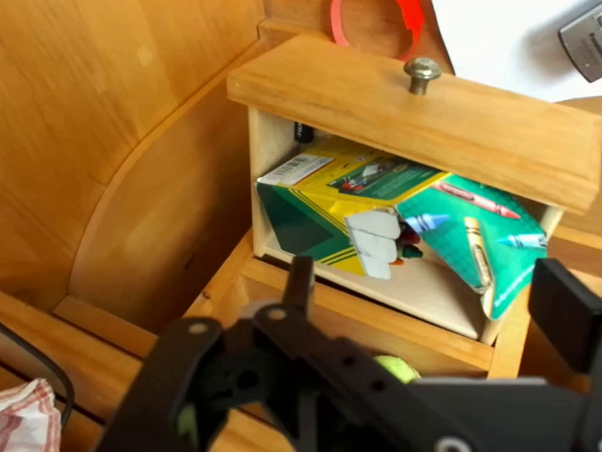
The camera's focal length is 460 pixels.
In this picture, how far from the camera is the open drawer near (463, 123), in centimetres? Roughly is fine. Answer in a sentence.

I'd estimate 24 cm.

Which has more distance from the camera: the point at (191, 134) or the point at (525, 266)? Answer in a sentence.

My answer is the point at (191, 134).

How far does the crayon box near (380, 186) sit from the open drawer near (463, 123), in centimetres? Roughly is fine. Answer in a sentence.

The distance is about 6 cm.

